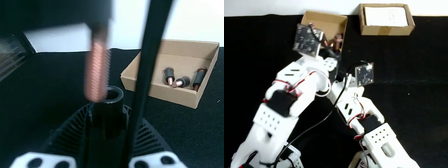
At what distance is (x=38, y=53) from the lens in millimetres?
678

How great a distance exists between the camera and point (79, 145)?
0.296 ft

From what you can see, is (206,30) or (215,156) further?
(206,30)

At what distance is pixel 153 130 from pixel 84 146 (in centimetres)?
4.0

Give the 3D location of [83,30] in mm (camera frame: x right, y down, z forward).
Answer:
(-88, -170, 519)

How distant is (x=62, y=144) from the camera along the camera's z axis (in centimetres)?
8.7

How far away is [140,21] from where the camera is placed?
17.25 inches

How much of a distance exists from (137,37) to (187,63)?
0.161 metres

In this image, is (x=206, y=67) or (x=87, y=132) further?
(x=206, y=67)

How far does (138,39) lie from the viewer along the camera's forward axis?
47.6 centimetres

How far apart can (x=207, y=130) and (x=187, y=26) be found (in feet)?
0.842

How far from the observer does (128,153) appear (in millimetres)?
81

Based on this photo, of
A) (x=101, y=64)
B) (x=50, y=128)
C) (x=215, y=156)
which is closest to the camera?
(x=101, y=64)

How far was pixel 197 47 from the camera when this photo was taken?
14.64 inches

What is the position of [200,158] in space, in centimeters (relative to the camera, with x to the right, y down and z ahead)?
(12.3, 10.3, 23.0)

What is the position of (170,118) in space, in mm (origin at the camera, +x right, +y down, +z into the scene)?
(102, 60, 293)

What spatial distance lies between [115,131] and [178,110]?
0.212 m

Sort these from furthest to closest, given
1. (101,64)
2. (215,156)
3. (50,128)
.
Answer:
(50,128) → (215,156) → (101,64)

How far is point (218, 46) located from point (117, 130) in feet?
1.056

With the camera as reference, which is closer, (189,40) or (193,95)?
(193,95)

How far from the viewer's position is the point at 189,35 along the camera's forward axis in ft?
1.345

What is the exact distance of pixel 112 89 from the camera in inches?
4.57

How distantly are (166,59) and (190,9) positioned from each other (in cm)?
12.2
